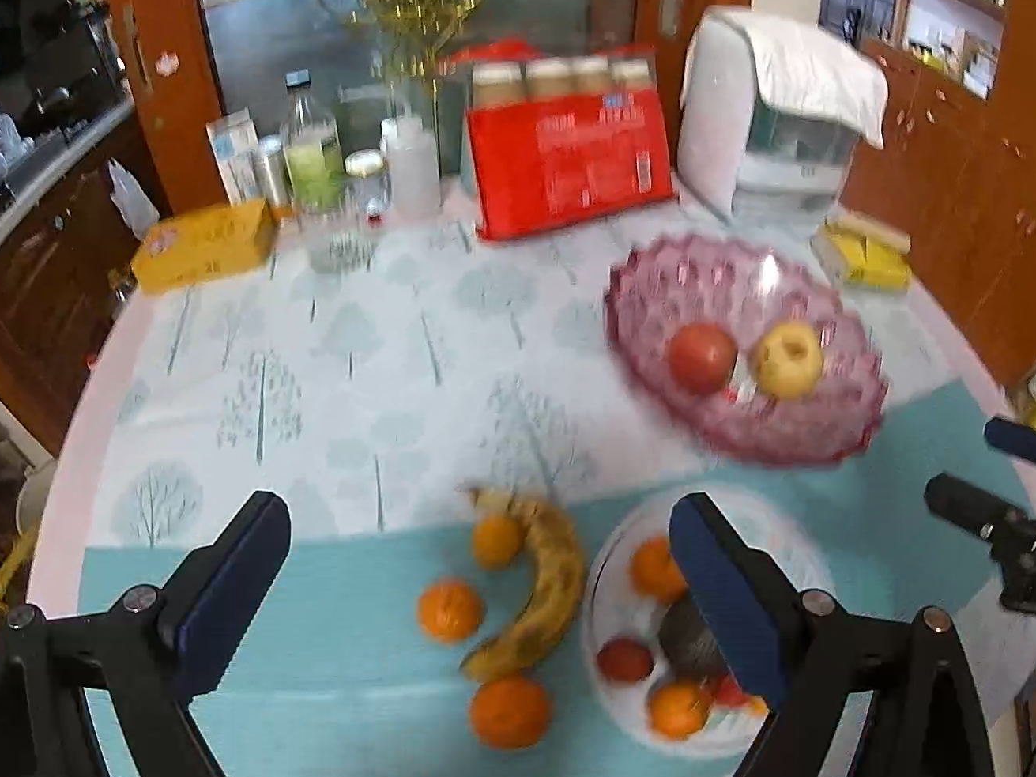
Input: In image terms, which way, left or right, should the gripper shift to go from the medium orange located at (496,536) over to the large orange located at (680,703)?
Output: right
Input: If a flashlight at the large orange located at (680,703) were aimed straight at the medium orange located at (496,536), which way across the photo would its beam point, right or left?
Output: left
